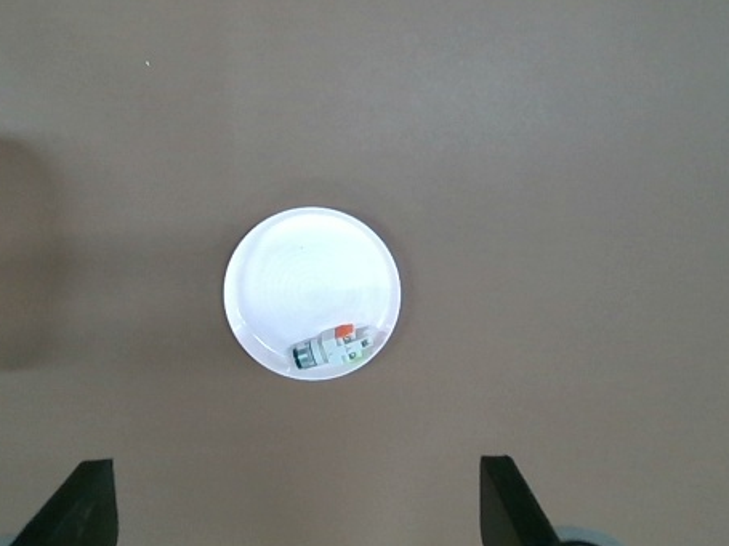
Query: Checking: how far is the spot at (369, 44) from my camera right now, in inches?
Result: Roughly 24.3 in from the viewpoint.
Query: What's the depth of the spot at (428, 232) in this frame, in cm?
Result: Depth: 65.6 cm.
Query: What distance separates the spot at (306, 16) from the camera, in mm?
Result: Close to 610 mm.
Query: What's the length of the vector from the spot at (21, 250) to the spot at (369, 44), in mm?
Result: roughly 428 mm
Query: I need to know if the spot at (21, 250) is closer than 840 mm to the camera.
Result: Yes
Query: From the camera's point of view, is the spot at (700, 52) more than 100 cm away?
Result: No
